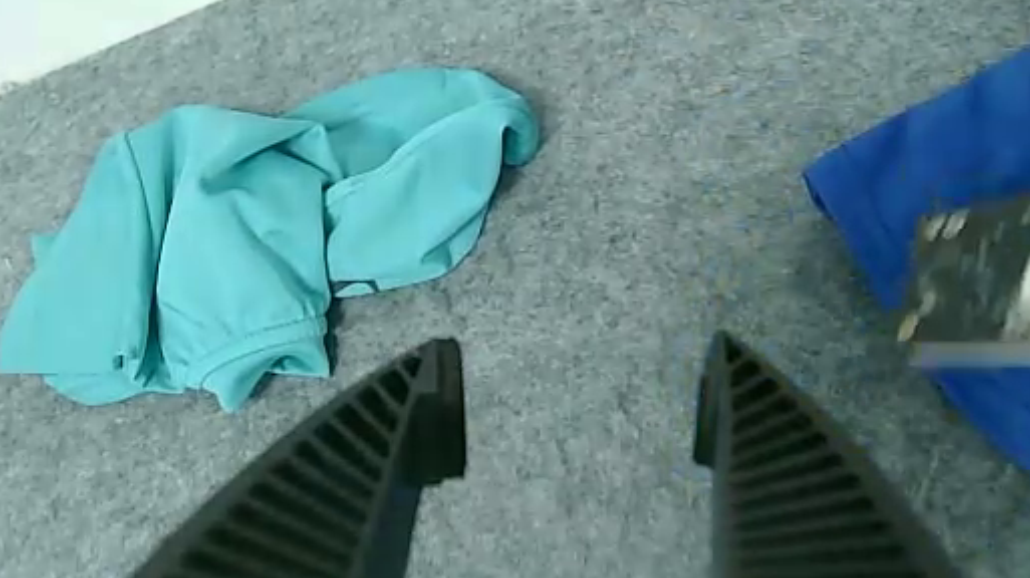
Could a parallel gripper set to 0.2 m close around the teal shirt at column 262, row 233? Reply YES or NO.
YES.
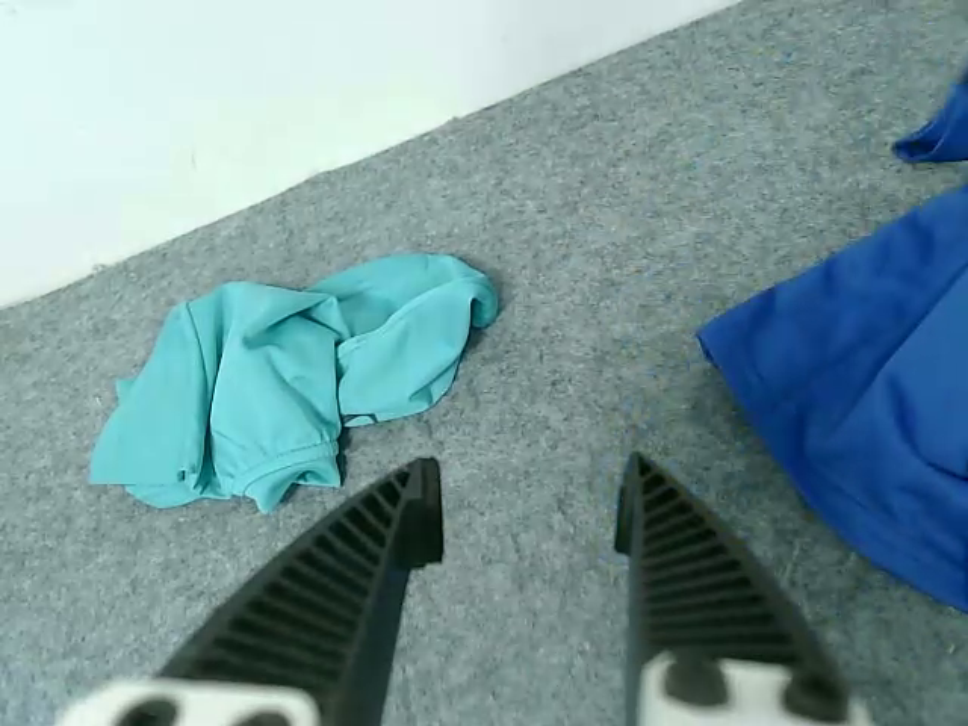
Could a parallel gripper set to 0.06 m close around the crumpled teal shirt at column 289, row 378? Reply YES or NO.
NO.
